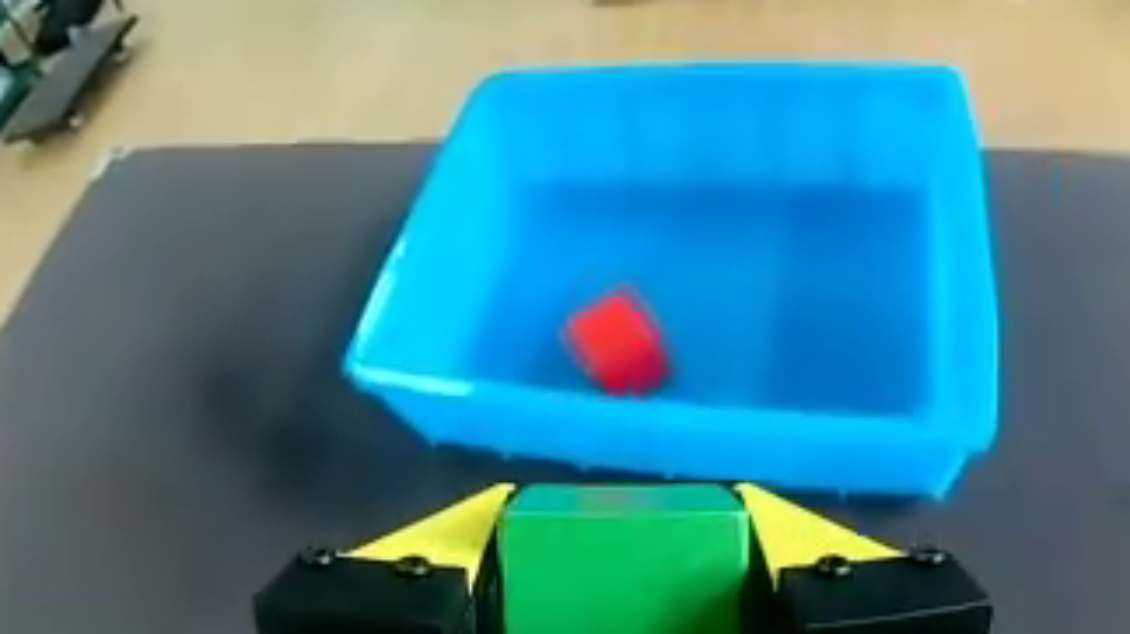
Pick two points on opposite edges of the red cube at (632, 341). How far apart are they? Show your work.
Real size ≈ 3.4 cm
Edge pixels: (583, 369), (659, 326)
Apparent size = √((659 − 583)² + (369 − 326)²) = 87 px
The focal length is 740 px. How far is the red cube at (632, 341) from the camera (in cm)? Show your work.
Distance = focal length × real size / apparent size = 740 × 3.4 / 87 = 28.9 cm
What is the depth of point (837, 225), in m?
0.34
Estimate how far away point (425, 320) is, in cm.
30.1
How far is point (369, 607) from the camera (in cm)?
6.8
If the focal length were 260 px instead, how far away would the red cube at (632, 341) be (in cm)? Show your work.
Distance = focal length × real size / apparent size = 260 × 3.4 / 87 = 10.2 cm
